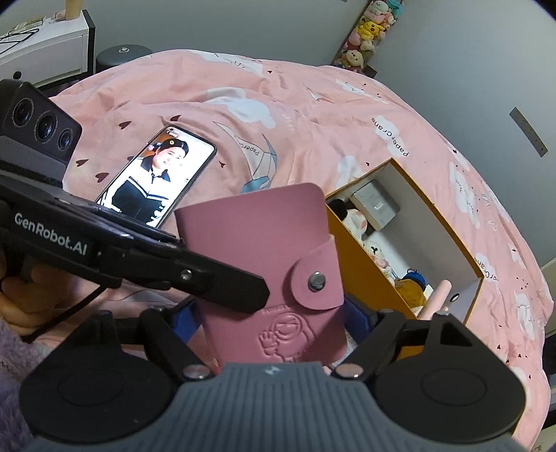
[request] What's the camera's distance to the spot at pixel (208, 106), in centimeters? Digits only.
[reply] 32.7
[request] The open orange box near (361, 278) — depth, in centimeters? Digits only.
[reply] 34.0
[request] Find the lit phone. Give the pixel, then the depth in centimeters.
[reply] (156, 187), 23.0 centimetres
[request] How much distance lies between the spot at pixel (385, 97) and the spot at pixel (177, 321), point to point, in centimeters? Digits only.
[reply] 125.0
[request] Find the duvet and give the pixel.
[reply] (312, 115)
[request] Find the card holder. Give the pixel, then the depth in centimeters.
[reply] (264, 243), 11.8 centimetres
